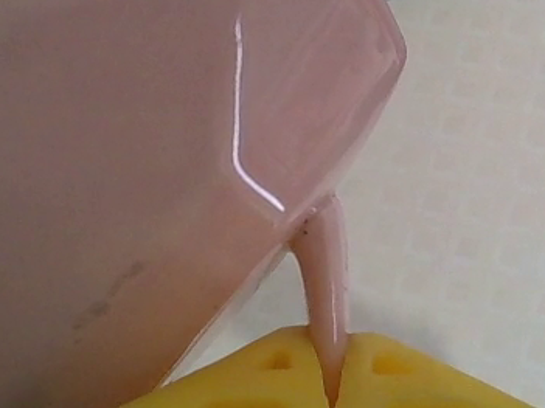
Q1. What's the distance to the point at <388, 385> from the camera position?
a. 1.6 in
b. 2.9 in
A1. b

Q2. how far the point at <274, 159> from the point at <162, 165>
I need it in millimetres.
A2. 15 mm

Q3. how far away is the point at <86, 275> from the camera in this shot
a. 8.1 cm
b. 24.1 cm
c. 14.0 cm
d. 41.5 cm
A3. a

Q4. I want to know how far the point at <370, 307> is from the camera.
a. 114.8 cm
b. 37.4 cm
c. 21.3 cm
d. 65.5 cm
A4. d

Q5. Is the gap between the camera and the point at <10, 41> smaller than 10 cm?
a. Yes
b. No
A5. a

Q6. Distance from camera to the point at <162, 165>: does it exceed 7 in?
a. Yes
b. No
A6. b

